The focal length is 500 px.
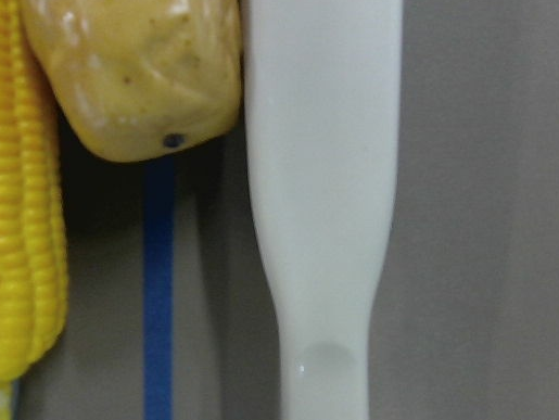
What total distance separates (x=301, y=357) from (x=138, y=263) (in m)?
0.075

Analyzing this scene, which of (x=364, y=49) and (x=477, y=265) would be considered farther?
(x=477, y=265)

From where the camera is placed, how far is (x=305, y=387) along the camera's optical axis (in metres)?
0.116

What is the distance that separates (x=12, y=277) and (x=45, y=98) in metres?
0.047

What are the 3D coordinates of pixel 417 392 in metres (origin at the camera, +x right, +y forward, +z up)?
(0.049, 0.177, -0.065)

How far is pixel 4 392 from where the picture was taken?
146mm

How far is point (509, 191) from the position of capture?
0.174 m

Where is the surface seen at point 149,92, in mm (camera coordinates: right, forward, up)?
(-29, 114, 26)

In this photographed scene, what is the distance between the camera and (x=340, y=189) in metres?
0.113

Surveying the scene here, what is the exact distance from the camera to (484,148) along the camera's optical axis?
173mm

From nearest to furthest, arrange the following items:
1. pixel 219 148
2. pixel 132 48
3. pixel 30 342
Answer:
1. pixel 132 48
2. pixel 30 342
3. pixel 219 148

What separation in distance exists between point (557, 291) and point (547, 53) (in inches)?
3.26

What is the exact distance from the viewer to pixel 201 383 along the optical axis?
0.171 m

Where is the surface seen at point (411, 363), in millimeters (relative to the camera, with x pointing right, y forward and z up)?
(47, 176, -54)

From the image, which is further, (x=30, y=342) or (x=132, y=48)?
(x=30, y=342)

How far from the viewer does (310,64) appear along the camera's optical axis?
0.110 meters

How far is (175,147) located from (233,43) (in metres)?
0.029

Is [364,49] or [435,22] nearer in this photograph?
[364,49]

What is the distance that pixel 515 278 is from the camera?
0.177 m

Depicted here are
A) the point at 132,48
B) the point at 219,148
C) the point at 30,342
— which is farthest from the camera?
the point at 219,148

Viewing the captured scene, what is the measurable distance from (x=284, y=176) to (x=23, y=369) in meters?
0.091

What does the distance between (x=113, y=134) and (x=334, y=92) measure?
0.052 meters

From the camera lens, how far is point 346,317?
4.56 inches
